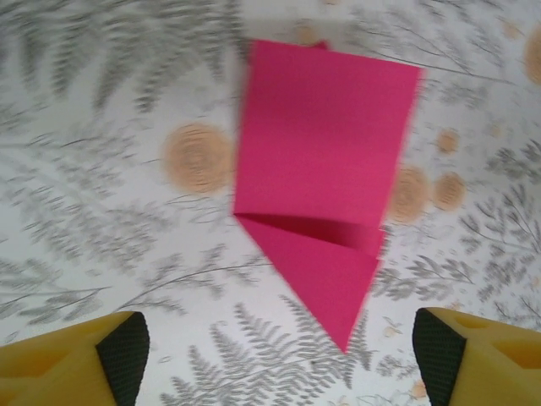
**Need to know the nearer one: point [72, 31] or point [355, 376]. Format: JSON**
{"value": "point [72, 31]"}

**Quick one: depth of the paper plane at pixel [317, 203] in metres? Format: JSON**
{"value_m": 0.197}

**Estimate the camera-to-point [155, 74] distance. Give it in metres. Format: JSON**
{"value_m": 0.176}

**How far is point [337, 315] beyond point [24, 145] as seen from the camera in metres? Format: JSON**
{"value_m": 0.054}

